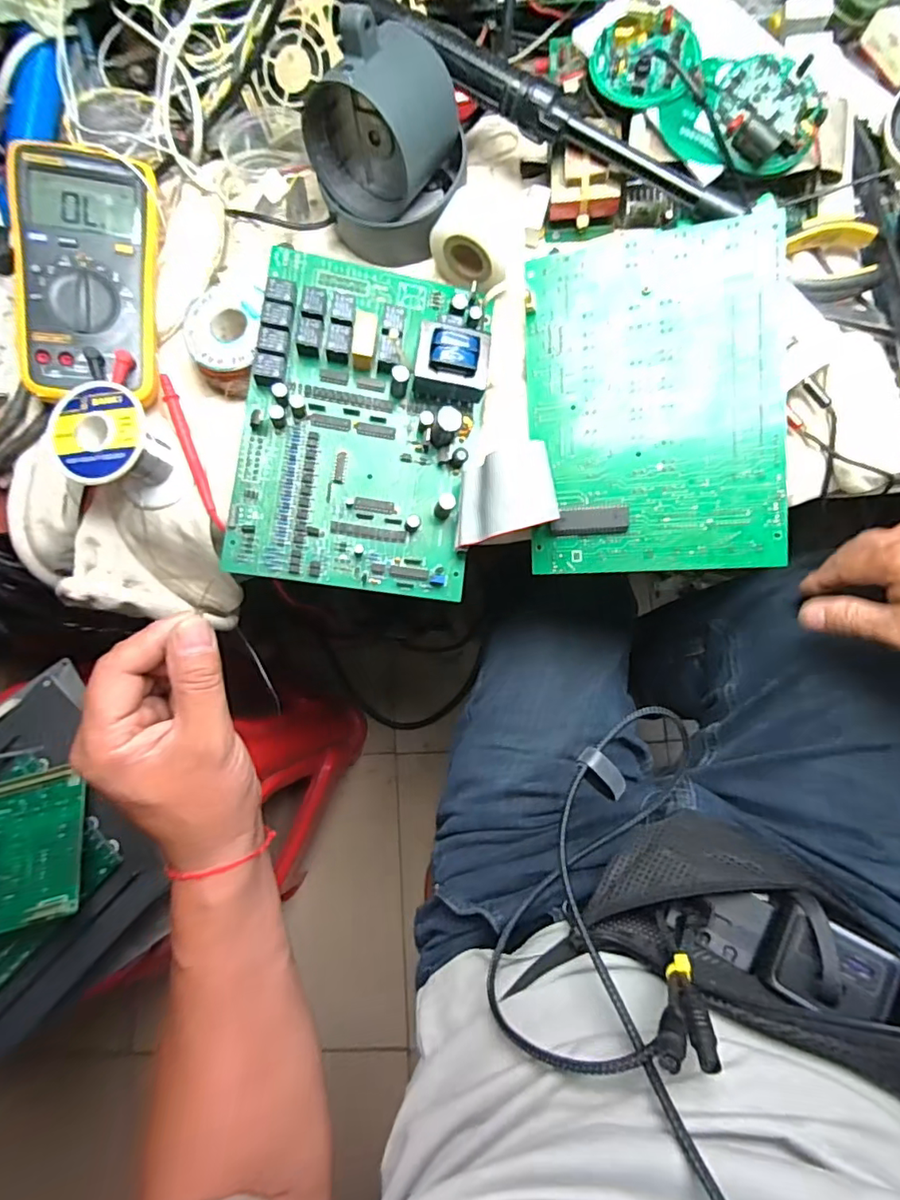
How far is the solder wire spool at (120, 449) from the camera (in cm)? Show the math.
Edges: (52, 449), (169, 450)
Actual span ≈ 8.0 cm
Apparent span = sqrt((169 - 52)^2 + (450 - 449)^2) = 117 px
Focal length ≈ 550 px
Depth = focal length * actual span / apparent span = 550 * 8.0 / 117 = 37.6 cm
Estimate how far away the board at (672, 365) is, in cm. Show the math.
Edges: (656, 230), (656, 572)
Actual span ≈ 22.6 cm
Apparent span = 572 - 230 = 342 px
Depth = focal length * actual span / apparent span = 550 * 22.6 / 342 = 36.3 cm
